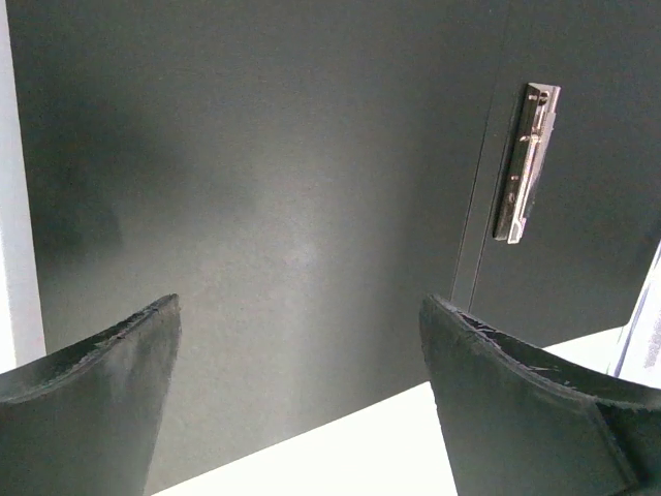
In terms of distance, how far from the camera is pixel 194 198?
0.20 m

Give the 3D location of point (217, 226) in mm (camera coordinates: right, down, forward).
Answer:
(-53, -10, 205)

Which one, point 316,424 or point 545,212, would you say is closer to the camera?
point 316,424

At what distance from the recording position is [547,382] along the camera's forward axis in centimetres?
7.8

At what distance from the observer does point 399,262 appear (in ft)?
0.89

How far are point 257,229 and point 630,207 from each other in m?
0.33

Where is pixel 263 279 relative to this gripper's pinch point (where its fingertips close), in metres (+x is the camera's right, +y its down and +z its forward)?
(-0.023, -0.003, 0.078)

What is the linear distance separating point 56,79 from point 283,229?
0.377 feet

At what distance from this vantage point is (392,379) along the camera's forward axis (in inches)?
11.92

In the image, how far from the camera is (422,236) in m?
0.27

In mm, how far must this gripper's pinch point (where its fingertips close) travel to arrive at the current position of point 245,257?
77

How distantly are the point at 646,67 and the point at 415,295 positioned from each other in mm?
238

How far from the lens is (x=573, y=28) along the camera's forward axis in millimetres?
280

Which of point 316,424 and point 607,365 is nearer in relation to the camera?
point 316,424

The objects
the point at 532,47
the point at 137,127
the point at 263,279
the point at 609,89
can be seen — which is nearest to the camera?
the point at 137,127

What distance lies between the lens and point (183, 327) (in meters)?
0.21

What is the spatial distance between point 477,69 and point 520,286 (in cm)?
16.7

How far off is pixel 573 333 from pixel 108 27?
419mm

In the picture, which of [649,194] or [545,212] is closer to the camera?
[545,212]

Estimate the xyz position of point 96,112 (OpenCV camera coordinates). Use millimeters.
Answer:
(-90, -52, 164)

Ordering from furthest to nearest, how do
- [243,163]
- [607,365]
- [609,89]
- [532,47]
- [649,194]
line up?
[607,365], [649,194], [609,89], [532,47], [243,163]

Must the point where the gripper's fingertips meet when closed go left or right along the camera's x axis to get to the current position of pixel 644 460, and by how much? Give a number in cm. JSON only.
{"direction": "right", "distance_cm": 4.9}

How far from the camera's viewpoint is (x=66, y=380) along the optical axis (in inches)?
3.01

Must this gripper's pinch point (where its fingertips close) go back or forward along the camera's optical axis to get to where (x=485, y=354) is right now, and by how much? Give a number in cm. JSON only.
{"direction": "back", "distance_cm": 5.2}

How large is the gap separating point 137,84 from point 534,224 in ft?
0.90

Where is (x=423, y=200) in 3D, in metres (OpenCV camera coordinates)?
(0.054, -0.027, 0.264)

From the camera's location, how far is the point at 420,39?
22.7cm
